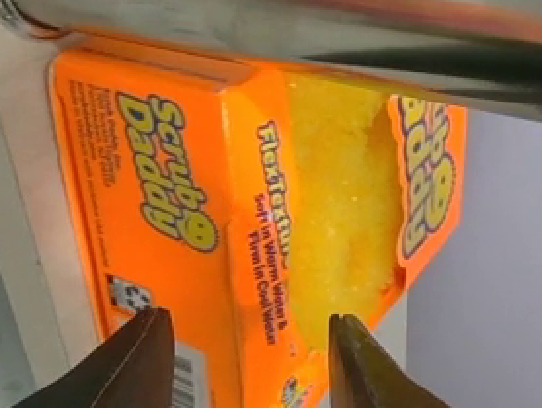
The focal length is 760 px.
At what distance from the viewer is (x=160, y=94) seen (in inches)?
5.36

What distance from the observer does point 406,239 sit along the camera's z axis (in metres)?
0.222

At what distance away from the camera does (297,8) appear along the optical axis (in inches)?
4.16

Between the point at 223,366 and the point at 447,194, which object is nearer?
the point at 223,366

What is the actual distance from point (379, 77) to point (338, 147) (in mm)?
68

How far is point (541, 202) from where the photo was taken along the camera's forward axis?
57.8cm

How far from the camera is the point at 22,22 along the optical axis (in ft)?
0.461

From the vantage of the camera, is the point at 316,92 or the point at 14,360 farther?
the point at 14,360

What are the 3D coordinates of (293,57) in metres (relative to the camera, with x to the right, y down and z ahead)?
(0.003, -0.021, 0.112)

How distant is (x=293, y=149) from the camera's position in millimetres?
151

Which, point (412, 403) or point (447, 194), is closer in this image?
point (412, 403)

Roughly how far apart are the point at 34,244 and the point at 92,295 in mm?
22

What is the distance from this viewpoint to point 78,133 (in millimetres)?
153

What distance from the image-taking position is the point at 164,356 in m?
0.137

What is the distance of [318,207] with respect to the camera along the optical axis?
6.66 inches

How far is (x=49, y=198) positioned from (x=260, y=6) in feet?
0.236

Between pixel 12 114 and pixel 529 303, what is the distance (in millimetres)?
486

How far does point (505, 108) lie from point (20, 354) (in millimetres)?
204

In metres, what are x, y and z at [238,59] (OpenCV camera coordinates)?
(-0.005, -0.023, 0.121)

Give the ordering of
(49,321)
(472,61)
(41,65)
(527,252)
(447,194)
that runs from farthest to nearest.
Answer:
(527,252) > (447,194) > (49,321) > (41,65) > (472,61)

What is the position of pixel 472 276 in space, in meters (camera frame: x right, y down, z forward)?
(0.155, 0.055, 0.580)

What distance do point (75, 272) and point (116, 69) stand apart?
0.170 ft

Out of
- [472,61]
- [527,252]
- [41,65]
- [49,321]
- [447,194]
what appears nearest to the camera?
[472,61]
